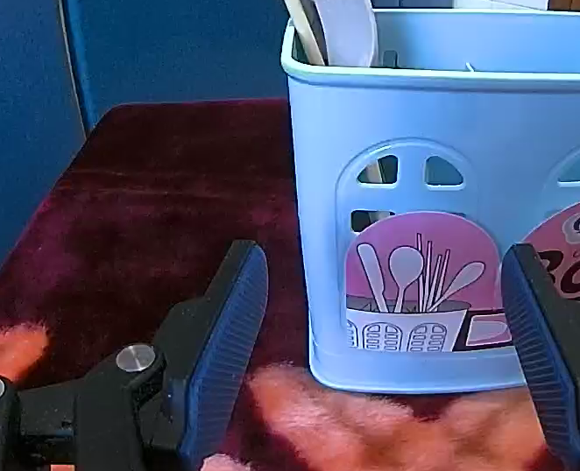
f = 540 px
> Compute the depth of the spot at [89, 420] in camera coordinates.
(1) 0.124 m
(2) 0.072 m
2
> Compute the depth of the spot at [344, 364] in camera coordinates.
(1) 0.058 m
(2) 0.112 m
(3) 0.215 m
(4) 0.030 m
3
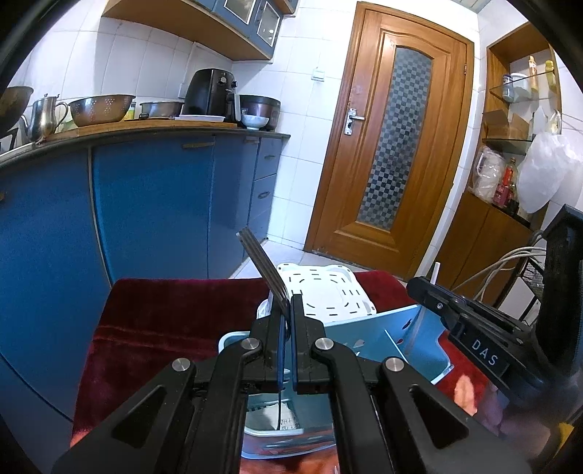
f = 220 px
> Compute the depth of the spot at [406, 190] in camera coordinates.
(1) 4.470 m
(2) 8.288 m
(3) 2.411 m
(4) 1.300 m
4
> Compute the depth of the spot at [110, 272] in camera coordinates.
(1) 0.628 m
(2) 0.416 m
2
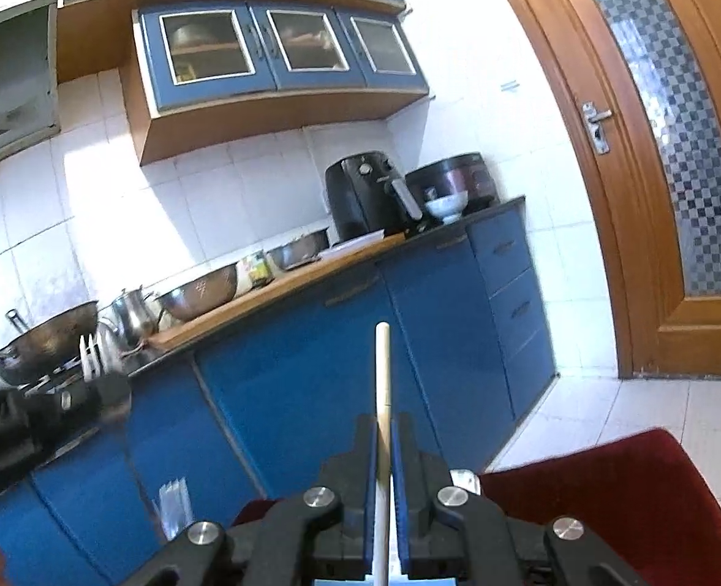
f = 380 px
> Compute the depth of the spot at [614, 261] in camera coordinates.
(1) 1.129 m
(2) 2.230 m
1
> Compute the depth of the spot at [631, 70] in camera coordinates.
(1) 1.188 m
(2) 0.831 m
(3) 0.581 m
(4) 0.406 m
2
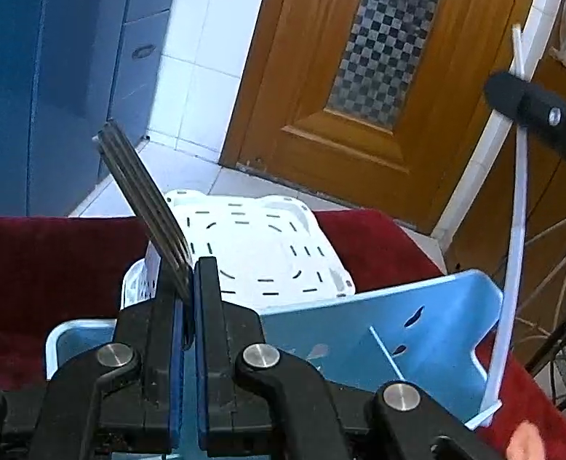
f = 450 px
> Compute the depth of the spot at [288, 47] in camera coordinates.
(1) 2.933 m
(2) 6.194 m
(3) 13.079 m
(4) 1.389 m
4
> Compute the depth of the spot at [156, 381] in camera coordinates.
(1) 0.080 m
(2) 0.047 m
1
